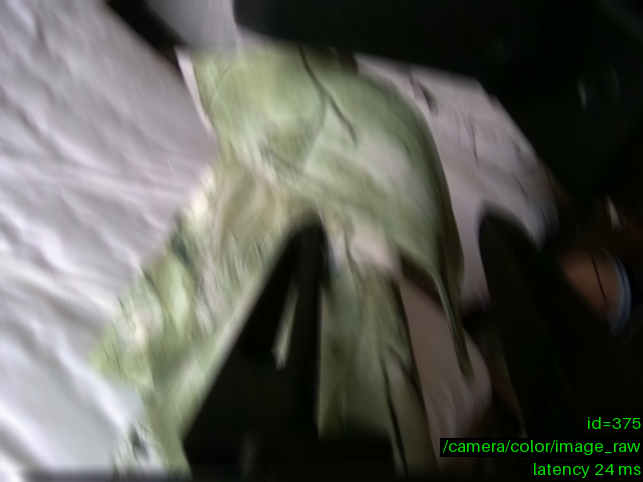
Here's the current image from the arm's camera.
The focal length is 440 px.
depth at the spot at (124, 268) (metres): 0.54
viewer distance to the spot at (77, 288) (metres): 0.50
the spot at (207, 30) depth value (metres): 1.52
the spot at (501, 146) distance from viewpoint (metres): 1.34
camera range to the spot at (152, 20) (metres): 1.67
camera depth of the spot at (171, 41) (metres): 1.65
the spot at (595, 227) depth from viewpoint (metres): 1.20
